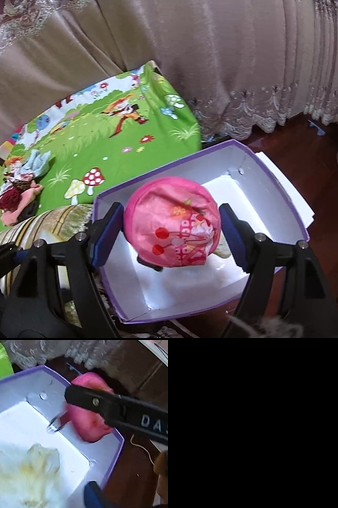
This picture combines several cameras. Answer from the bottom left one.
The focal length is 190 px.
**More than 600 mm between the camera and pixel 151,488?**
Yes

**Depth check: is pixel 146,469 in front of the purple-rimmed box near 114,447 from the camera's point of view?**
No

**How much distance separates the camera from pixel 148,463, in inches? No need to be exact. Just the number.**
61

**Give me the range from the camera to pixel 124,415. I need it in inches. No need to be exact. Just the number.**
5

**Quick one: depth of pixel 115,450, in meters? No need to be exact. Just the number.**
0.39

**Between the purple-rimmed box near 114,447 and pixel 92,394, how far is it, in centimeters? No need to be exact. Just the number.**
27

